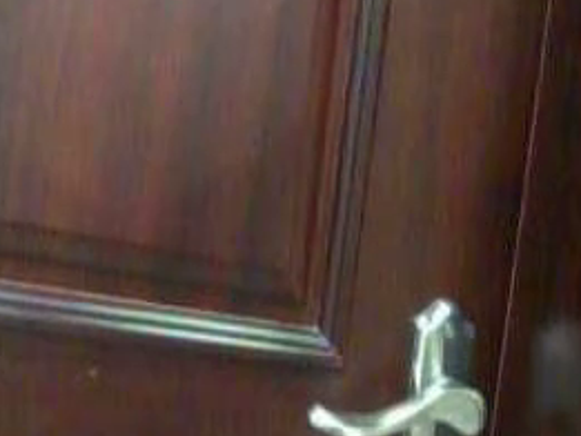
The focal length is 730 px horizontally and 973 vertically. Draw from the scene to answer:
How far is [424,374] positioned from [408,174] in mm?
100

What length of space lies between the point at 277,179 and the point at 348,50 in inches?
3.04

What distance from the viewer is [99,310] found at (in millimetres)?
434

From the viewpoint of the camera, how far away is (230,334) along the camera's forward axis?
456 millimetres

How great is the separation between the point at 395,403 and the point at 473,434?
5.5cm

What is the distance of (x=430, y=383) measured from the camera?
478 mm

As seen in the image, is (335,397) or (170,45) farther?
(335,397)

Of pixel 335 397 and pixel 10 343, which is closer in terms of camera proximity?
pixel 10 343

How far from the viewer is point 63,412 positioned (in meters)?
0.429

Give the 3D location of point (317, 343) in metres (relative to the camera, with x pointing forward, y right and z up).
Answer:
(0.471, 0.018, -0.062)

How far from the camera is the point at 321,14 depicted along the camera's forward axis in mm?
468

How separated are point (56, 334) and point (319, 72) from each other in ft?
0.674

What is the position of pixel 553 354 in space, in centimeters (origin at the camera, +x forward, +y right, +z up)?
(45.5, 16.5, -6.5)

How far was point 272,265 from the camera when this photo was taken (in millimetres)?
464

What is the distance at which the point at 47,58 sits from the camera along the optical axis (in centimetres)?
42.4

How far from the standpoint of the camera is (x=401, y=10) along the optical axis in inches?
18.89

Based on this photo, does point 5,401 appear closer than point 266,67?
Yes

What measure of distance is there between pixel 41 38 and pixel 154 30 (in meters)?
0.067

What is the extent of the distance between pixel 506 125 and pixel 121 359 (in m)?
0.281

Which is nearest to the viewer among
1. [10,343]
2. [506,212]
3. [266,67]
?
[10,343]

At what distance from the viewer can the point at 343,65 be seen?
47.2cm

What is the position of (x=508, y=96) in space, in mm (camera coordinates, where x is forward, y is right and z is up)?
(500, 147, 60)

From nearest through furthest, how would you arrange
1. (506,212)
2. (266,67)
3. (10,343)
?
1. (10,343)
2. (266,67)
3. (506,212)
